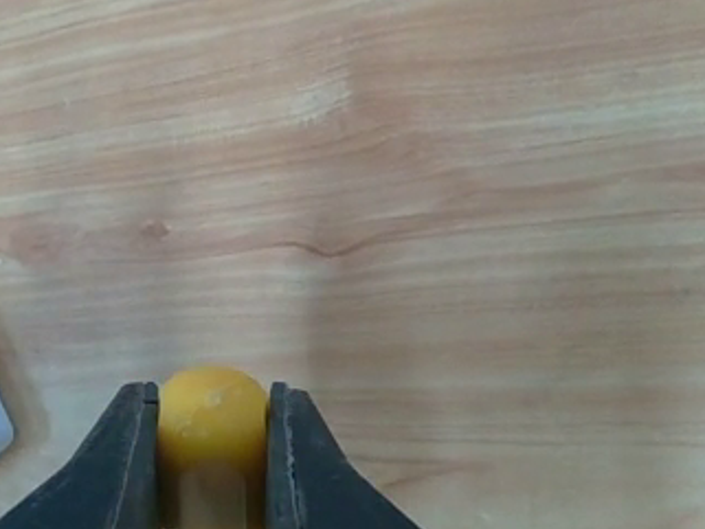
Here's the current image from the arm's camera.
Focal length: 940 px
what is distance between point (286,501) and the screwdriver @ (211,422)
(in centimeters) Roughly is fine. 3 centimeters.
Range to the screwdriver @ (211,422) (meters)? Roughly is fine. 0.12 meters.
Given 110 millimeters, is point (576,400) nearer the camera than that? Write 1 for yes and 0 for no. 0
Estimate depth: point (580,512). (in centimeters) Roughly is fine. 24 centimeters.
